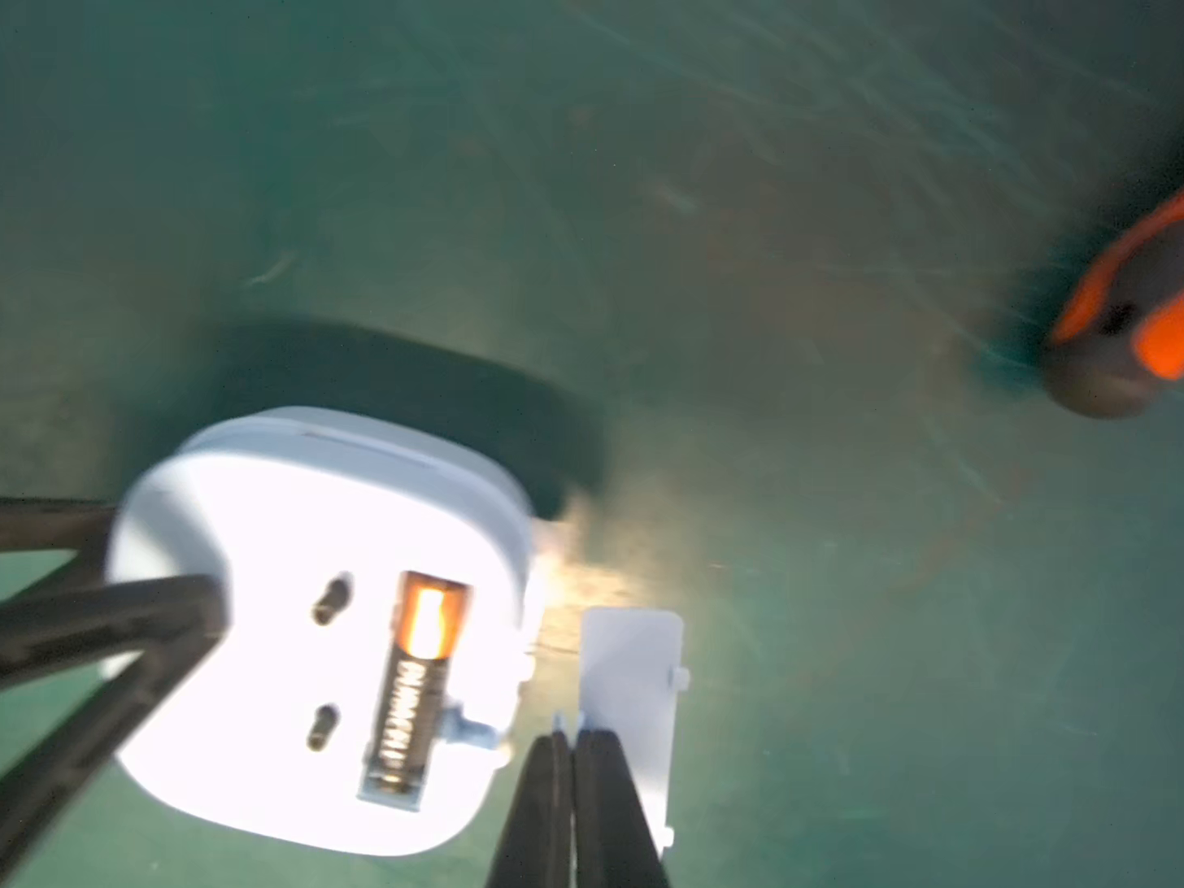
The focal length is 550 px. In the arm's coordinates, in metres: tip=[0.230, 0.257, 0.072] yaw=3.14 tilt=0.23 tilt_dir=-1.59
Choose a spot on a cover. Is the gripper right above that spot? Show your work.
Cover: pixel (633, 676)
Where the gripper would land: (570, 592)
Error right in the image ≈ 0.009 m
Error up in the image ≈ 0.016 m (as if seen from straight overhead; perspective puts the point's pixel below the landing spot)
Image right, in the arm's axes = (cos(yaw), sin(yaw)) = (cos(3.14), sin(3.14)) = (-1.000, 0.002)
Image up, in the arm's axes = (-sin(yaw), cos(yaw)) = (-0.002, -1.000)
Move = error right × image right + error up × image up = 0.009 × (-1.000, 0.002) + 0.016 × (-0.002, -1.000) = (-0.009, -0.016) m
Goal = tip + move = (0.230, 0.257) + (-0.009, -0.016) = (0.221, 0.241) m
Length of the move = √((-0.009)² + (-0.016)²) = 0.018 m
Lined up (within 0.02 m)? 0.018 < 0.02, so yes
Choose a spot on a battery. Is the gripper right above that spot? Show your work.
Battery: pixel (415, 676)
Where the gripper would land: (570, 592)
Error right in the image ≈ -0.034 m
Error up in the image ≈ 0.002 m
Image right, in the arm's axes = (cos(yaw), sin(yaw)) = (cos(3.14), sin(3.14)) = (-1.000, 0.002)
Image up, in the arm's axes = (-sin(yaw), cos(yaw)) = (-0.002, -1.000)
Move = error right × image right + error up × image up = -0.034 × (-1.000, 0.002) + 0.002 × (-0.002, -1.000) = (0.034, -0.002) m
Goal = tip + move = (0.230, 0.257) + (0.034, -0.002) = (0.264, 0.255) m
Length of the move = √(0.034² + (-0.002)²) = 0.034 m
Lined up (within 0.02 m)? 0.034 ≥ 0.02, so no
